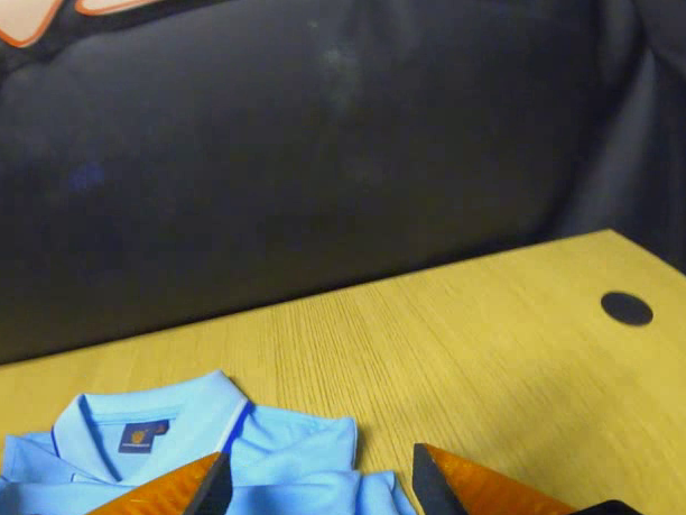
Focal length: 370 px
How much further from the lens than point <127, 330> is point <530, 233> in cm?
7.9

What depth would a depth sensor at the camera report for point <150, 107> in cm?
21.1

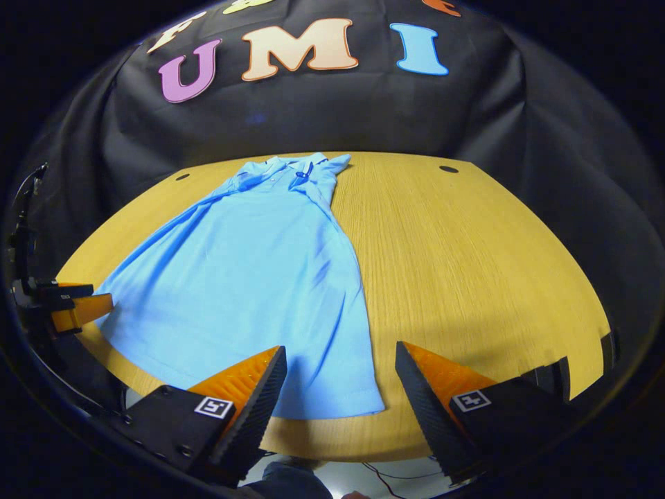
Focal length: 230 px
How much further from the lens than point <310, 417> is point <179, 189> in cm?
38.5

What depth would a depth sensor at the camera report for point <165, 302> in cm?
20.2

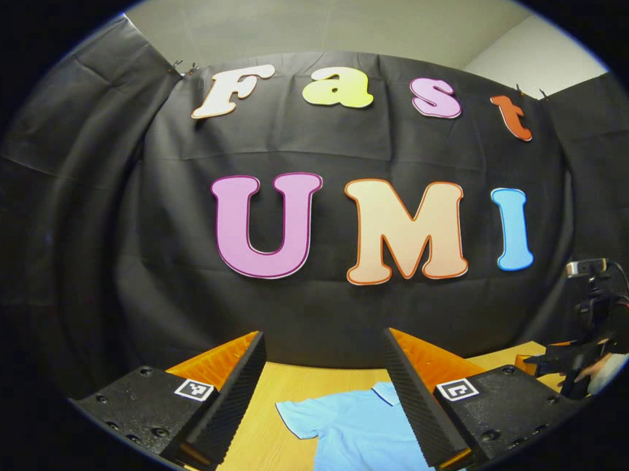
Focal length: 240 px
What depth would a depth sensor at the camera report for point <199, 102> in cm?
73.6

